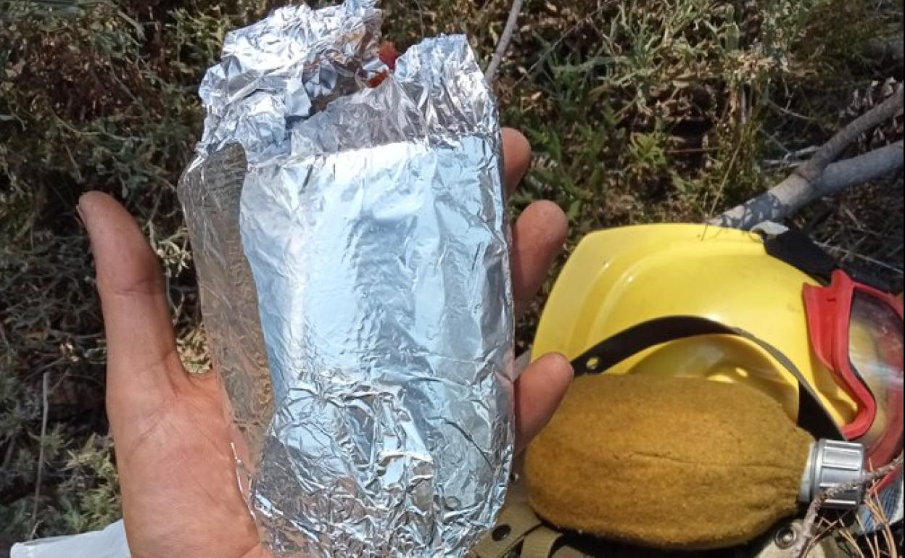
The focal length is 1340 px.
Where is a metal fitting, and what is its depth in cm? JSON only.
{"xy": [834, 473], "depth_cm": 82.6}
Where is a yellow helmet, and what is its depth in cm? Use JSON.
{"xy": [696, 292], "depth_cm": 93.2}
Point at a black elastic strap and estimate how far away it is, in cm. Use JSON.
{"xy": [694, 329], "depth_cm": 88.0}
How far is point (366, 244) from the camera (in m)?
0.669
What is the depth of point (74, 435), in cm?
92.0
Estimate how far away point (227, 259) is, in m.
0.697
